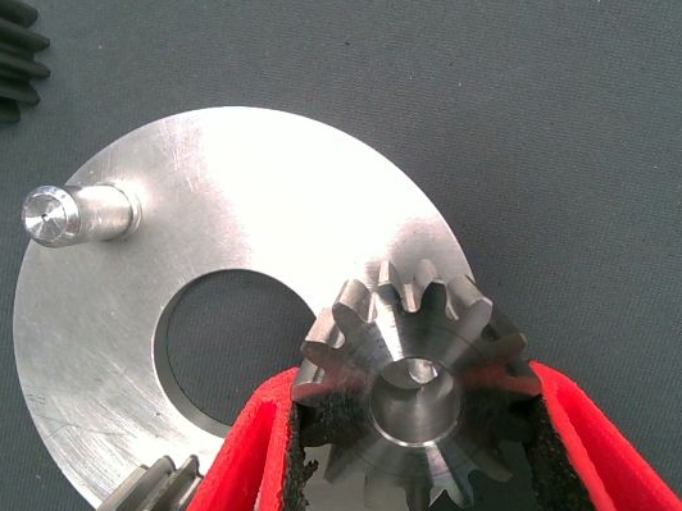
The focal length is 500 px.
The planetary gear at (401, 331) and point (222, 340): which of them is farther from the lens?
I think point (222, 340).
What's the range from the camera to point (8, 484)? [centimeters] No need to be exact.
It's about 17 cm away.
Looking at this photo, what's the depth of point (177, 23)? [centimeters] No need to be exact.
The camera is 14 cm from point (177, 23).
